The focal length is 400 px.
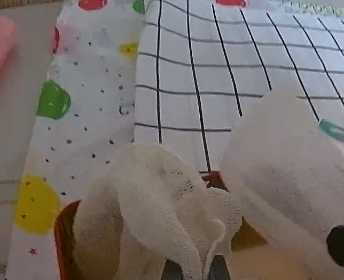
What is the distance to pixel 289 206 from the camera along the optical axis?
174mm

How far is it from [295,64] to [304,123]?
0.292 metres

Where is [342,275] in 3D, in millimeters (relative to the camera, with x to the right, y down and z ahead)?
(79, 62, 166)

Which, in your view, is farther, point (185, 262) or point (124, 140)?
point (124, 140)

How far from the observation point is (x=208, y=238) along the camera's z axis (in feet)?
0.453

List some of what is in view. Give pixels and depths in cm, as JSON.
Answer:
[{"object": "white gauze cloth", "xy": [156, 199], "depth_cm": 14.6}, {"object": "checked cloth", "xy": [305, 66], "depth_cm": 43.0}, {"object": "whiter gauze", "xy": [300, 177], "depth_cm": 16.7}]

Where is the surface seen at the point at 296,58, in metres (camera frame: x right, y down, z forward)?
(0.141, -0.094, 0.437)

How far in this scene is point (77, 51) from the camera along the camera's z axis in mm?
422

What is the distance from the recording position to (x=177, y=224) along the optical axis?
0.449 ft

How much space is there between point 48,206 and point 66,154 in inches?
2.13

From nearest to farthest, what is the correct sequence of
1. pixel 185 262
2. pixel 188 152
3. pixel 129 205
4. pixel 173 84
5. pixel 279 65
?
pixel 185 262, pixel 129 205, pixel 188 152, pixel 173 84, pixel 279 65

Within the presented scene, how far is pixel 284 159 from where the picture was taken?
0.557 feet

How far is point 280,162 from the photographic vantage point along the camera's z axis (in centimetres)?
17.1

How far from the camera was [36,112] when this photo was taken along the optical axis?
1.175 feet

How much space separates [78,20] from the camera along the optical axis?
47.2 centimetres

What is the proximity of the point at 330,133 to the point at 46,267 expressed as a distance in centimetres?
24.9

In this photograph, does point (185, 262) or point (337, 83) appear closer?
point (185, 262)

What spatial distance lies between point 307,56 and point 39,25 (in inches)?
12.86
